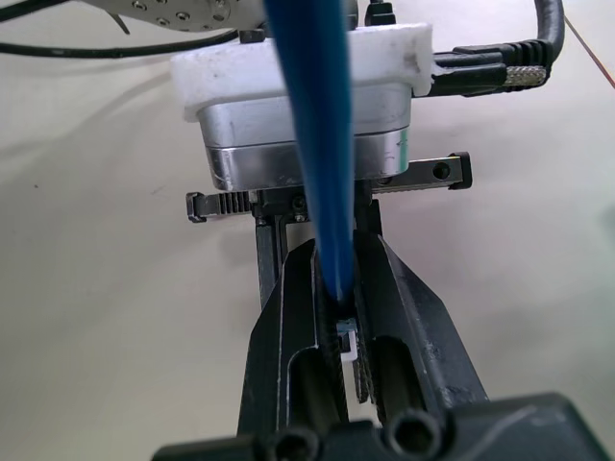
Q1. How far is the surface at column 342, row 241 to the surface at column 216, row 49? No need to be exact.
A1. approx. 5 centimeters

Q2. How far is the surface at column 214, row 236 to the surface at column 499, row 179? No need to be exact.
A2. approx. 14 centimeters

Q3. How far is the surface at column 95, row 117 to the surface at column 135, row 265? No need to be exact.
A3. approx. 9 centimeters

